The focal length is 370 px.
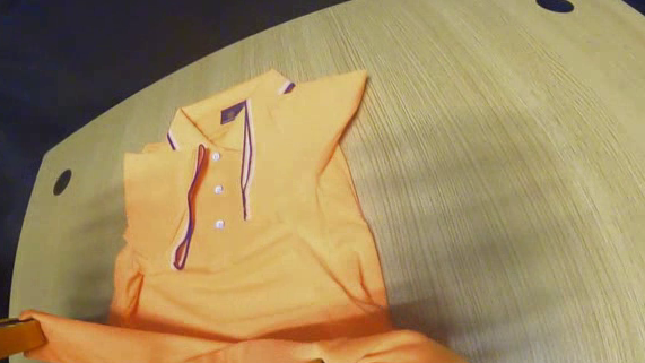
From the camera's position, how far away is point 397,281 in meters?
0.243

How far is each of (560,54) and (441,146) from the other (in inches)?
7.81

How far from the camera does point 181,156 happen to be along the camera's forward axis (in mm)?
382

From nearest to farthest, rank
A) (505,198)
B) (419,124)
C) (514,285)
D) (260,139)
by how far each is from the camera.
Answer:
(514,285) → (505,198) → (419,124) → (260,139)

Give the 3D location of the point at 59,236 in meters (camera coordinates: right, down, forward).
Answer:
(-0.389, 0.080, 0.424)

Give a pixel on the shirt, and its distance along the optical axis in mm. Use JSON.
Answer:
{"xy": [250, 251], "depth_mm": 291}

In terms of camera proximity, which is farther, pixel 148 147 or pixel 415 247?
pixel 148 147

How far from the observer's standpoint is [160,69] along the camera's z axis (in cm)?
52.8

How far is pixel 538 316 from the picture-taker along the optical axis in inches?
7.60

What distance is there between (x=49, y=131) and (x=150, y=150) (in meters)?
0.390

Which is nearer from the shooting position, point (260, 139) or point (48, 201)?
point (260, 139)

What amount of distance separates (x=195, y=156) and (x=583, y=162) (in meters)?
0.372

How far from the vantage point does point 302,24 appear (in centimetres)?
48.2

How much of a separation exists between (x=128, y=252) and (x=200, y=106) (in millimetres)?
220

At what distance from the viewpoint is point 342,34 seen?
433 mm

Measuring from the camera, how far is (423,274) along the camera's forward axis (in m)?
0.239

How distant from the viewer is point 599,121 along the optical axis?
0.249m

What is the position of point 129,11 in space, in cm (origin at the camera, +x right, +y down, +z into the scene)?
(-27.3, -28.2, 40.8)
